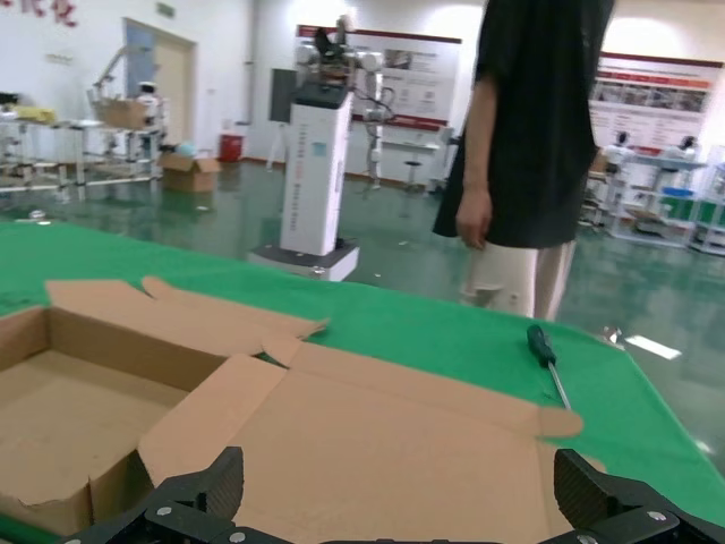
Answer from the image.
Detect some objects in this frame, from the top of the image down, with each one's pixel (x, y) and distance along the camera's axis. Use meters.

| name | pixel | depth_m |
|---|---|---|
| wall poster | [421, 70] | 6.283 |
| white mobile robot | [330, 74] | 2.549 |
| wall poster | [659, 102] | 5.727 |
| brown cardboard box | [114, 112] | 4.646 |
| red box | [230, 150] | 6.876 |
| brown cardboard box | [180, 172] | 5.209 |
| black screwdriver | [539, 342] | 0.628 |
| brown cardboard box | [85, 376] | 0.456 |
| open cardboard box | [112, 389] | 0.444 |
| brown cardboard box | [341, 445] | 0.335 |

